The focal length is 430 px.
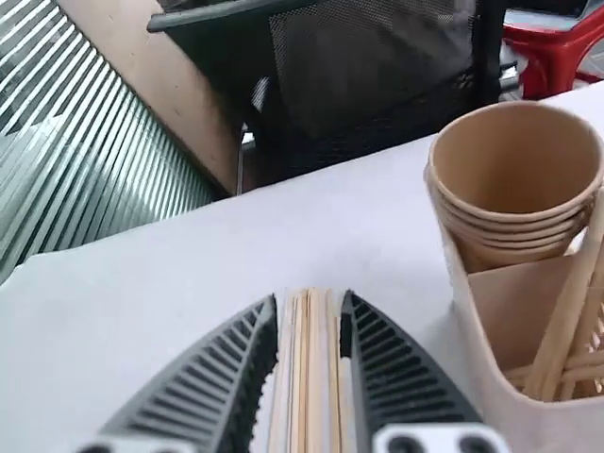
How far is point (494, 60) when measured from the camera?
0.645 m

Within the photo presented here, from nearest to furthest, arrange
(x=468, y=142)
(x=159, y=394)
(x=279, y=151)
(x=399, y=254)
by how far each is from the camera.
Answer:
(x=159, y=394) → (x=468, y=142) → (x=399, y=254) → (x=279, y=151)

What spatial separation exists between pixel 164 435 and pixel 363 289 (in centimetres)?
30.0

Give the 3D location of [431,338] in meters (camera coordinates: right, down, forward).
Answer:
(0.104, 0.087, 0.324)

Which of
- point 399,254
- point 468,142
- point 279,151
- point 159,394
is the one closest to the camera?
point 159,394

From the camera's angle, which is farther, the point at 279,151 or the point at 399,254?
the point at 279,151

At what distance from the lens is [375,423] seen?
0.080 m

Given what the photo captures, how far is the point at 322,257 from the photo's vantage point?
0.397 meters

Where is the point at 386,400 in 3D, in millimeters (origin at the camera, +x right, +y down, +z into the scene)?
(18, 35, 85)

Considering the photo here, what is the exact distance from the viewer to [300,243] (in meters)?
0.413

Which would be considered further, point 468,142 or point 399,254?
point 399,254

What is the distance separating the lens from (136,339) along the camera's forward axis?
39.9 centimetres

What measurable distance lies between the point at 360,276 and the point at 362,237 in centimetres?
4.2

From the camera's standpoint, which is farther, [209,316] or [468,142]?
[209,316]

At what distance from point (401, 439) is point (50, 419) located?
1.330 feet

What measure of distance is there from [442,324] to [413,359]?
0.254 metres

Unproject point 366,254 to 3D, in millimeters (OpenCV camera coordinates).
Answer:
(66, 28, 385)

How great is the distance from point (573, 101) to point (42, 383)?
562mm

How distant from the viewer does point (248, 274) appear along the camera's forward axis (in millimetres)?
408

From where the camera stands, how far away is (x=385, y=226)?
15.63 inches

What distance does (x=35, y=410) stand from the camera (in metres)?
0.386

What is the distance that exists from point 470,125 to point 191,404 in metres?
0.195

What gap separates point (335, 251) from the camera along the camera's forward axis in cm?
39.7
